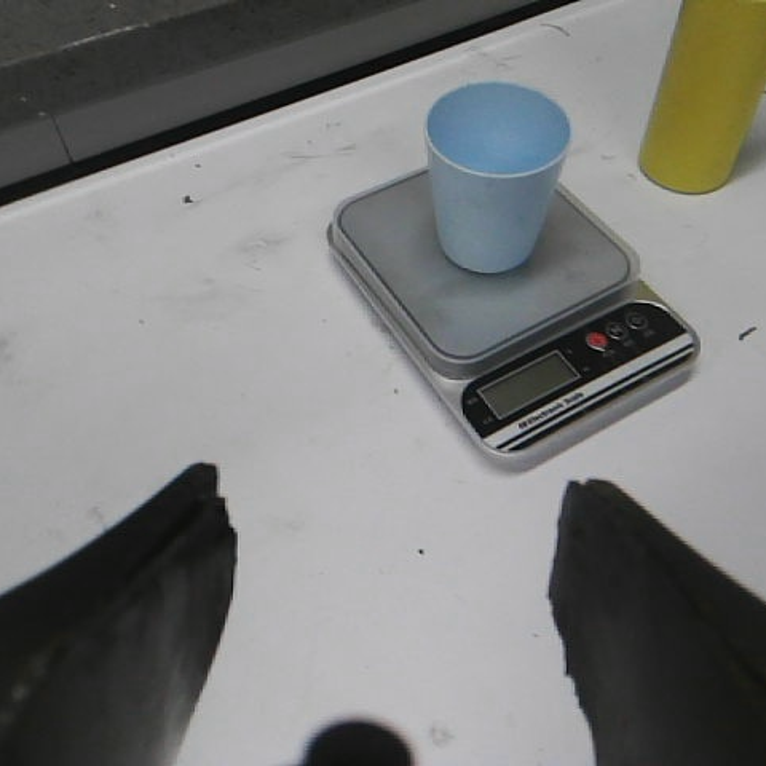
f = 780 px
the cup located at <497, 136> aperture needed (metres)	0.07
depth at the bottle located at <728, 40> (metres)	0.46
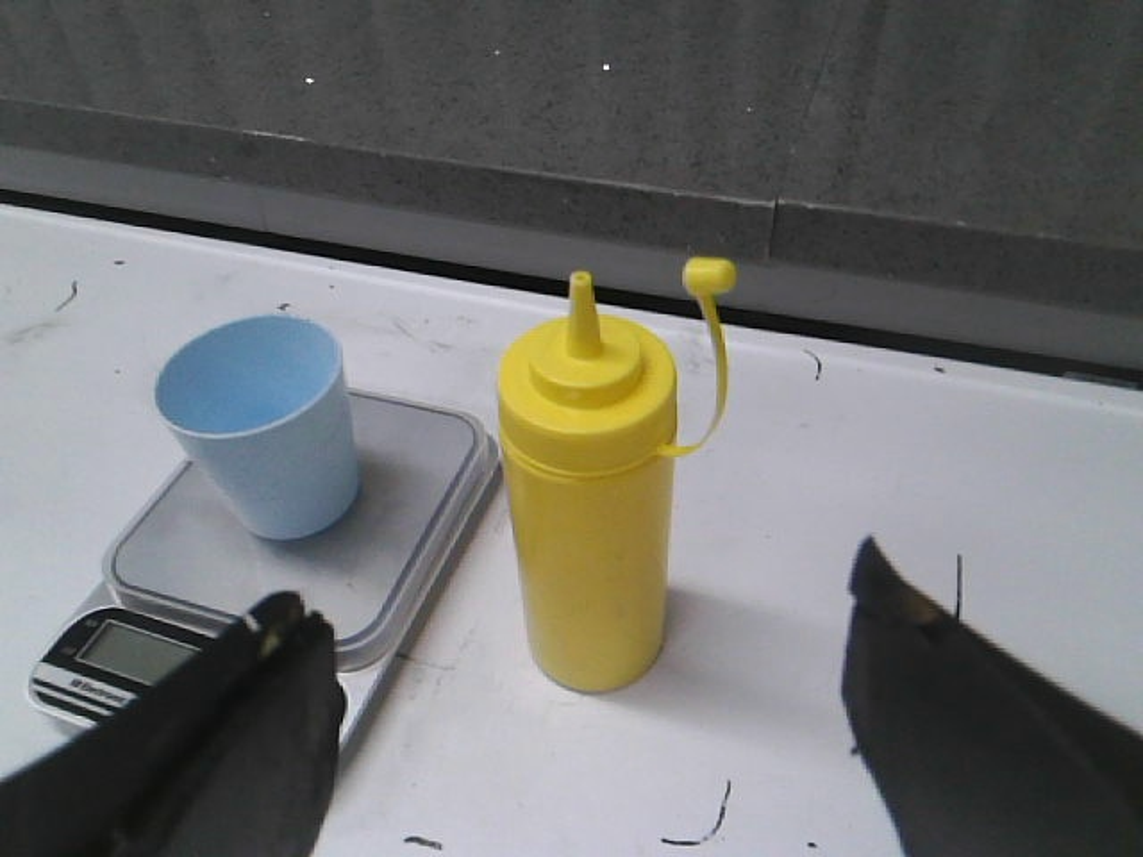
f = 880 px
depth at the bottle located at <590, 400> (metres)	0.28
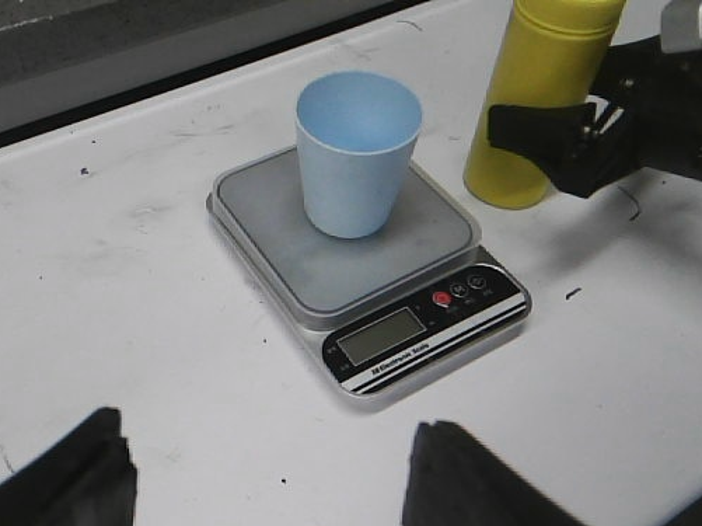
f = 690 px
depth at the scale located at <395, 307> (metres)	0.44
